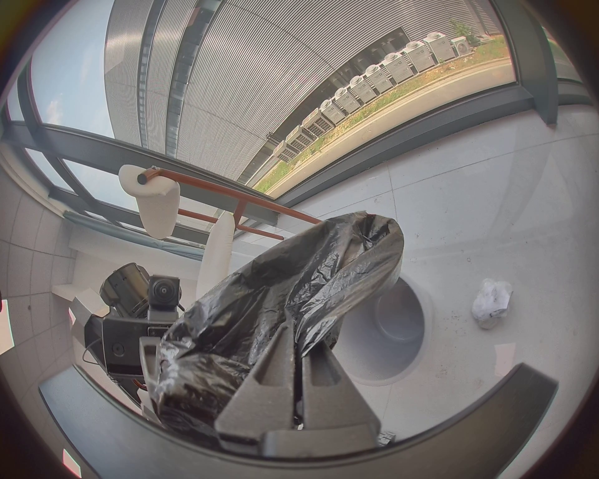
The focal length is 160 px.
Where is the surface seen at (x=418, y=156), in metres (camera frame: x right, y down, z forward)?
(0.409, -0.285, 0.438)

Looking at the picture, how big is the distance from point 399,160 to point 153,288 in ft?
2.33

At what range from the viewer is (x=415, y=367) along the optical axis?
28.9 cm

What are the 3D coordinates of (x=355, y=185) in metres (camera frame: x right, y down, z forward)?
(0.236, -0.227, 0.638)

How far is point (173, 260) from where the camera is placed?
89.17 inches

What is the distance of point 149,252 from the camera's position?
203.4cm

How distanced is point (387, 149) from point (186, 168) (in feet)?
3.22

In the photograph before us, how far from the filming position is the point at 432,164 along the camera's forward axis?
396 millimetres

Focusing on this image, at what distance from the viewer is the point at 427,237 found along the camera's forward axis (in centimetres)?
38.1

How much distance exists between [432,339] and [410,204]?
1.278ft

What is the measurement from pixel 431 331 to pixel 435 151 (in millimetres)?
537

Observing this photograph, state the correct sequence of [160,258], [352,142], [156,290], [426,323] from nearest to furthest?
1. [156,290]
2. [426,323]
3. [352,142]
4. [160,258]

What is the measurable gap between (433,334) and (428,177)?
45.1 cm

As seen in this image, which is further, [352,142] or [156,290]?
[352,142]

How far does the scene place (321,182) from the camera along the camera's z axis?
746 mm

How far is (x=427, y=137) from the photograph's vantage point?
392 millimetres

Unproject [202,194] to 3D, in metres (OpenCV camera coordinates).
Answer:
(-0.532, -0.250, 0.793)

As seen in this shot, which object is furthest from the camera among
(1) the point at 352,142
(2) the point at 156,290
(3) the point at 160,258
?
(3) the point at 160,258

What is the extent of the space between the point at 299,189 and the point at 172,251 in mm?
2541

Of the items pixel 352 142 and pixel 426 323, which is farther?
pixel 352 142

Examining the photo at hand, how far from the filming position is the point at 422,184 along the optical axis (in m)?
0.42

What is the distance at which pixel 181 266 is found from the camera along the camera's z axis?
2322 millimetres

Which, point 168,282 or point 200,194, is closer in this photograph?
point 168,282
